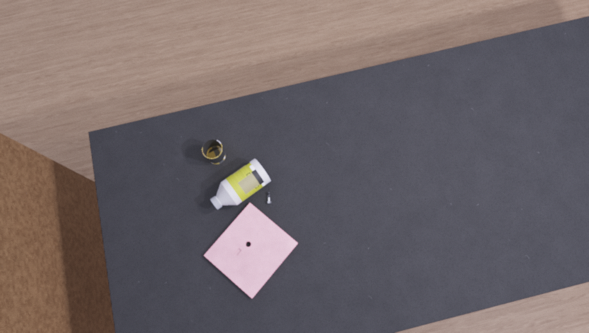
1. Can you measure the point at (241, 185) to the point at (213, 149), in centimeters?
14
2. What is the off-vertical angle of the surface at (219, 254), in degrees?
90
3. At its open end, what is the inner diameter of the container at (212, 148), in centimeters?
5
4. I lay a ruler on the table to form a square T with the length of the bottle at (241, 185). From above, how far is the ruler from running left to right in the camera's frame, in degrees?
57
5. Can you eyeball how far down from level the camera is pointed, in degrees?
75
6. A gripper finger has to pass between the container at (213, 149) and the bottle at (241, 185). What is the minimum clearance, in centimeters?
5
